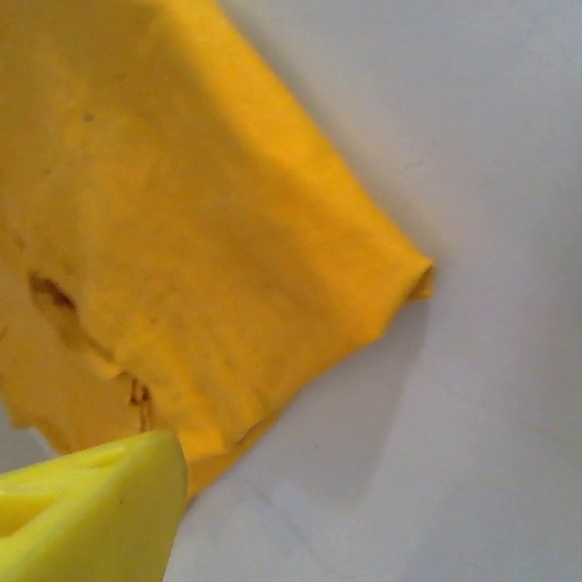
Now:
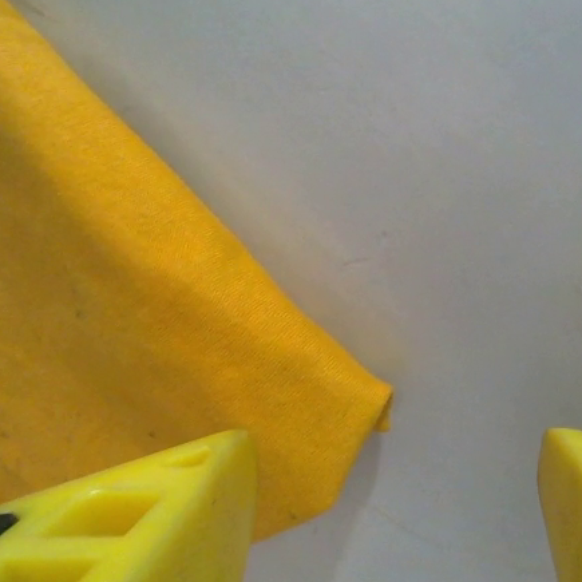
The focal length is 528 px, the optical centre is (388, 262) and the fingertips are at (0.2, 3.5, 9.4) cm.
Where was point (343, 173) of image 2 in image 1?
[406, 95]
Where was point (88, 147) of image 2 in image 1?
[235, 73]
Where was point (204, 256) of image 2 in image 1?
[305, 151]
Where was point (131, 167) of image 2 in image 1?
[261, 88]
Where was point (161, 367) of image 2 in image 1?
[269, 227]
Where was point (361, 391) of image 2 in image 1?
[407, 259]
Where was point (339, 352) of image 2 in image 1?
[394, 229]
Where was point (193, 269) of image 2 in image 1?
[297, 160]
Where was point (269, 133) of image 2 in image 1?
[355, 64]
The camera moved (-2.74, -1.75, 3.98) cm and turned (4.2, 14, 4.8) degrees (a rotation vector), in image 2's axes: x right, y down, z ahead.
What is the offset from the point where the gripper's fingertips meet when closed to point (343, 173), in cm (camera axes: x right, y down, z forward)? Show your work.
Match in image 1: (406, 95)
Lens distortion: small
Without the rotation = (406, 95) rotated by (-4.2, -14, -4.8) degrees = (264, 138)
Shift in x = 264 − 343 = -79 px
Pixels from centre = 264 − 388 = -124 px
Depth = (focal length × move right − pixels from centre × move ahead) ÷ shift = (528 × (-2.74) − (-124) × 3.98) ÷ (-79) = (-1446.72 − (-493.52)) ÷ (-79) = -953.2 ÷ (-79) = 12.1 cm
Right of the camera = (x − centre x) × depth ÷ focal length = (343 − 388) × 12.1 ÷ 528 = -1.0 cm
Down from the camera = (y − centre y) × depth ÷ focal length = (173 − 262) × 12.1 ÷ 528 = -2.0 cm
Offset = (right, down, depth) − fingertips = (-1.0, -2.0, 12.1) − (0.2, 3.5, 9.4) = (-1.2, -5.5, 2.7) cm
Between the fingers? no
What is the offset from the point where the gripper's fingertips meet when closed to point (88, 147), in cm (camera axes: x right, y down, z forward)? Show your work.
Match in image 1: (235, 73)
Lens distortion: small
Without the rotation = (235, 73) rotated by (-4.2, -14, -4.8) degrees = (71, 117)
Shift in y = 117 − 147 = -30 px
Pixels from centre = 117 − 262 = -145 px
Depth = (focal length × move down − pixels from centre × move ahead) ÷ shift = (528 × (-1.75) − (-145) × 3.98) ÷ (-30) = (-924 − (-577.1)) ÷ (-30) = -346.9 ÷ (-30) = 11.6 cm
Right of the camera = (x − centre x) × depth ÷ focal length = (88 − 388) × 11.6 ÷ 528 = -6.6 cm
Down from the camera = (y − centre y) × depth ÷ focal length = (147 − 262) × 11.6 ÷ 528 = -2.5 cm
Offset = (right, down, depth) − fingertips = (-6.6, -2.5, 11.6) − (0.2, 3.5, 9.4) = (-6.8, -6.0, 2.2) cm
Between the fingers? no
